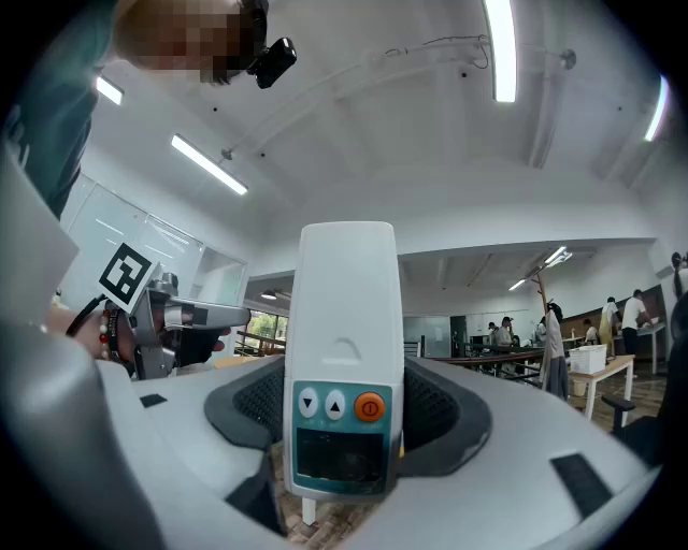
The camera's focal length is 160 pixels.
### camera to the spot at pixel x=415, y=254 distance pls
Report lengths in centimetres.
roughly 180.8 centimetres

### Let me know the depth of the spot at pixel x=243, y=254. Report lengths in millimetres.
roughly 3004 millimetres

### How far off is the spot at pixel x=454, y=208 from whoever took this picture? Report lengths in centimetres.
roughly 172.4 centimetres

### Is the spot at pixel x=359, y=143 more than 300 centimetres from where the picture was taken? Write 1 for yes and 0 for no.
0

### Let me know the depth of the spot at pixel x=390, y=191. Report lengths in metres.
roughly 2.259 metres

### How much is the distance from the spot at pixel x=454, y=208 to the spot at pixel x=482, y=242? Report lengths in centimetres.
roughly 55.9 centimetres

